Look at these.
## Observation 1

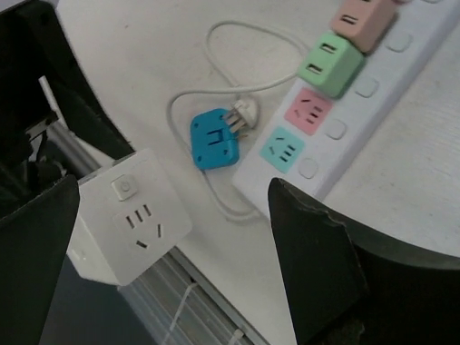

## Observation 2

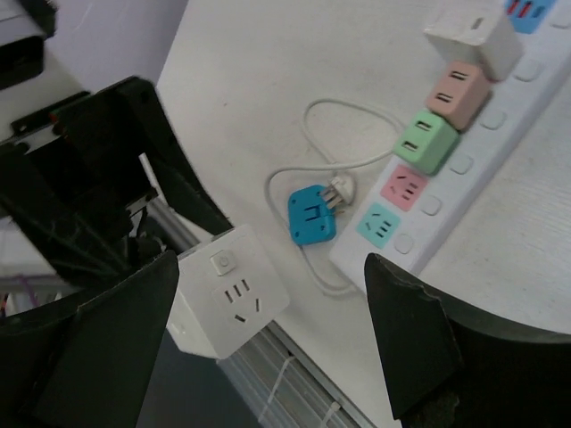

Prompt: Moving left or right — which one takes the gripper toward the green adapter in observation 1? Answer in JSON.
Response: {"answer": "right"}

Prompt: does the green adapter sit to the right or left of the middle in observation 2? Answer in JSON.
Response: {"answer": "right"}

